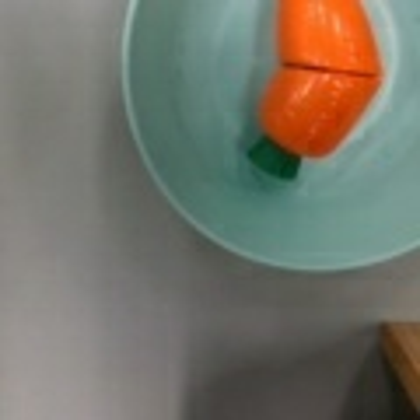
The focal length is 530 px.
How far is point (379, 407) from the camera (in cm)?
27.0
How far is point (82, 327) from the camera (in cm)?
24.3
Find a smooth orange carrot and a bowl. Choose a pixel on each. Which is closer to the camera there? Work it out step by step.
Smooth orange carrot: pixel (337, 36), depth ≈ 17.1 cm
Bowl: pixel (197, 75), depth ≈ 19.9 cm
Comparison: 17.1 < 19.9
Answer: smooth orange carrot
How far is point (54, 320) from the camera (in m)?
0.241
